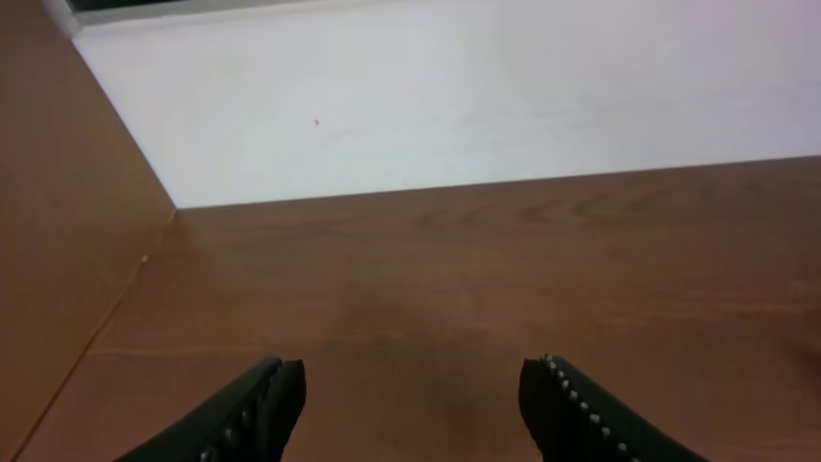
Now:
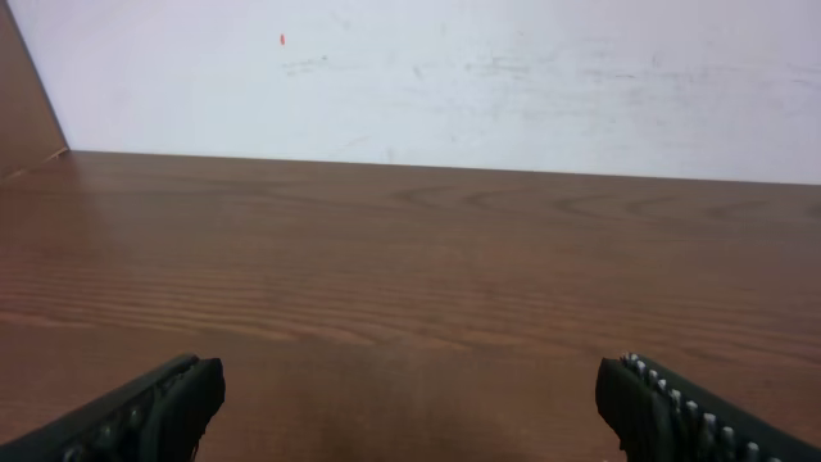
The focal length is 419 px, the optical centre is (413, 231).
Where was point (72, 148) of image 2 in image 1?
[179, 207]
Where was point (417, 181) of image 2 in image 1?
[425, 203]
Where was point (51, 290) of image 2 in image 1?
[231, 326]
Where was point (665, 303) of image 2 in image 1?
[582, 288]
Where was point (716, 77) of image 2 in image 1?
[633, 103]
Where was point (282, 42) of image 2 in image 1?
[317, 123]
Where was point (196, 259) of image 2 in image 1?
[301, 293]
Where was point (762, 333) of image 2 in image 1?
[634, 301]
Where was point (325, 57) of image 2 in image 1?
[347, 128]
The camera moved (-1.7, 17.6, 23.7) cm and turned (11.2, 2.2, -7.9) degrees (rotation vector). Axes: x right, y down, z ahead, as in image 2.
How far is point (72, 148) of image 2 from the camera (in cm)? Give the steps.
In image 1: (179, 207)
Lens distortion: small
With the camera's turn undone = (179, 207) rotated by (-11.2, -2.2, 7.9) degrees = (157, 255)
Parallax in y = 255 − 148 = 107 px
Pixels from centre = 255 − 231 = 24 px
Depth = (focal length × move down − pixels from centre × move ahead) / parallax = (419 × 17.6 − 24 × 23.7) / 107 = (7374.4 − 568.8) / 107 = 6805.6 / 107 = 63.6 cm
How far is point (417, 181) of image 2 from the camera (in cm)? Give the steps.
In image 1: (425, 203)
Lens distortion: small
With the camera's turn undone = (425, 203) rotated by (-11.2, -2.2, 7.9) degrees = (407, 286)
Parallax in y = 286 − 181 = 105 px
Pixels from centre = 286 − 231 = 55 px
Depth = (focal length × move down − pixels from centre × move ahead) / parallax = (419 × 17.6 − 55 × 23.7) / 105 = (7374.4 − 1303.5) / 105 = 6070.9 / 105 = 57.8 cm
